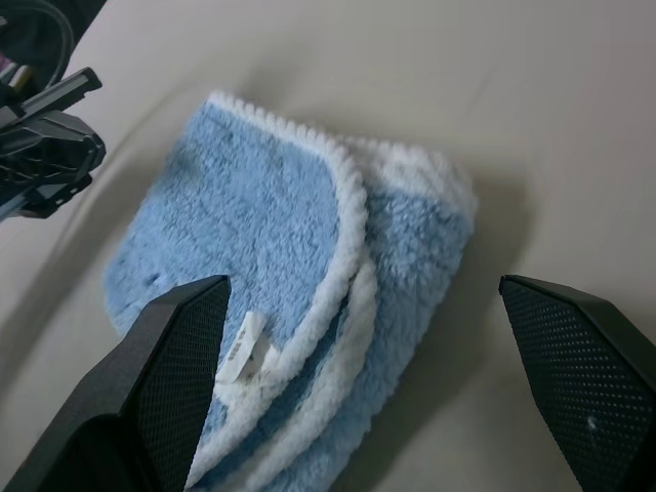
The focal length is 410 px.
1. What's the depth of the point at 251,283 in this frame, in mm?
149 mm
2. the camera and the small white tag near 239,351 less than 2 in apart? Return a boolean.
false
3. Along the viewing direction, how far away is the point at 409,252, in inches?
4.4 in
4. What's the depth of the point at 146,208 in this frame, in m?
0.211 m
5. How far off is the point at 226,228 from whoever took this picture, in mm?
171 mm
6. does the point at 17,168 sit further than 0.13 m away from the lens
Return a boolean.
true
